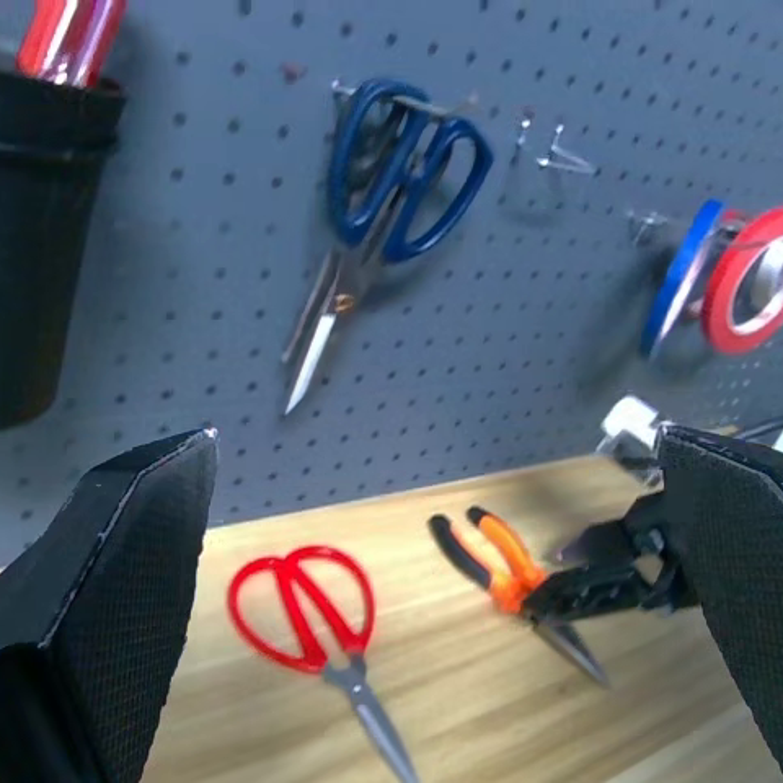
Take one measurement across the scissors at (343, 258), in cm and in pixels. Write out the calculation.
True size ≈ 15.2 cm
Edge pixels: (282, 359), (431, 116)
Size in pixels = sqrt((431 - 282)^2 + (359 - 116)^2) = 285 px
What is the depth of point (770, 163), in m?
0.48
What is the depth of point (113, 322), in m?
0.32
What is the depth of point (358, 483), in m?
0.47
